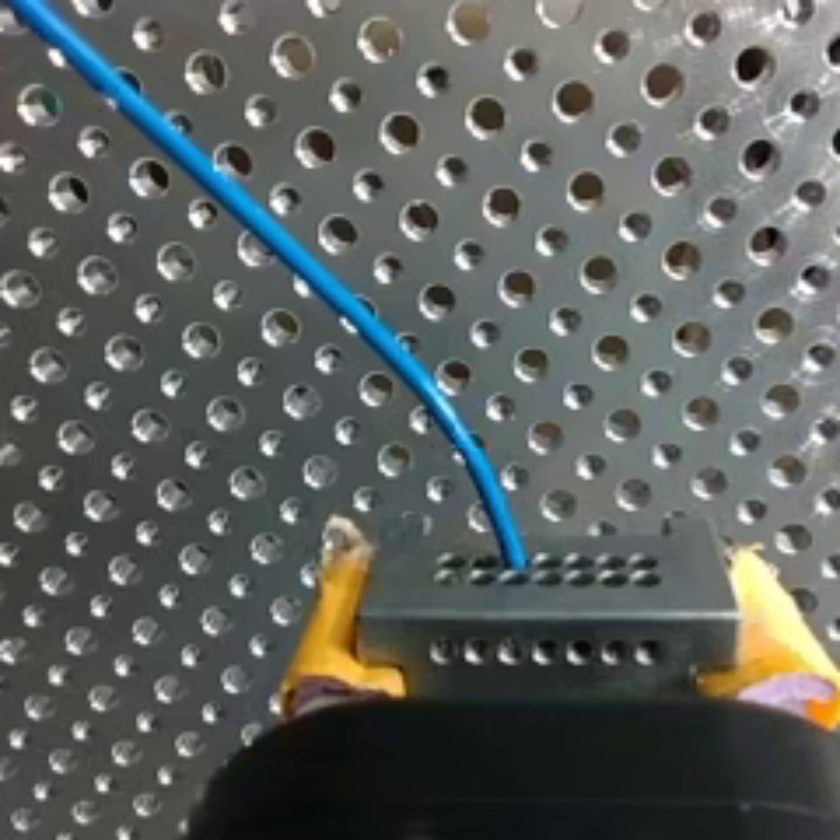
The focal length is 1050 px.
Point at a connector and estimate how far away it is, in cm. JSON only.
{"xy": [547, 582], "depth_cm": 12.6}
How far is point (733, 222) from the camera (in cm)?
24.8
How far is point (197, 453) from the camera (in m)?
0.278
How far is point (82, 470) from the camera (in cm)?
27.8
